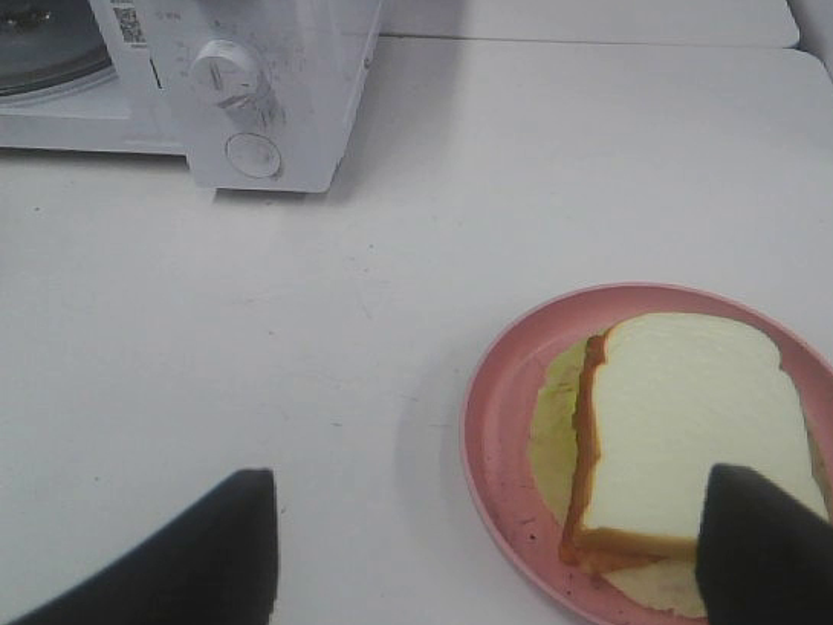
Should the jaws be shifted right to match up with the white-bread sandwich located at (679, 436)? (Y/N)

Y.

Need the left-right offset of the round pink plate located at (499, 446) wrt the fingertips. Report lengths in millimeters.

10 mm right.

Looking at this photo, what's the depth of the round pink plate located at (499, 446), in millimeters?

406 mm.

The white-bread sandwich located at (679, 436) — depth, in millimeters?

358 mm.

